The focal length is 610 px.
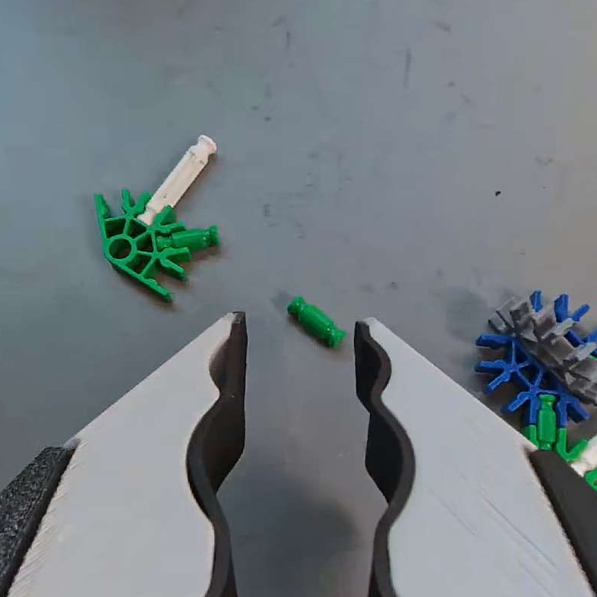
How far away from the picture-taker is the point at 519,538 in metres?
0.076

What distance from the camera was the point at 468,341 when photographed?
0.568 feet

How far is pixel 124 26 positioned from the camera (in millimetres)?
214

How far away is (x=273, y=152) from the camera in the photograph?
0.196 m

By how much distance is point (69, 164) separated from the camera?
195mm

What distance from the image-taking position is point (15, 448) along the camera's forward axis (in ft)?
0.529

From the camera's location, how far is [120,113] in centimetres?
20.1

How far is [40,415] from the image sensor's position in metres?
0.165

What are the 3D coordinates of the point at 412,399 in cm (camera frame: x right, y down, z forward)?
(2.0, 1.9, 10.5)

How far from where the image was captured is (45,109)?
20.2 cm
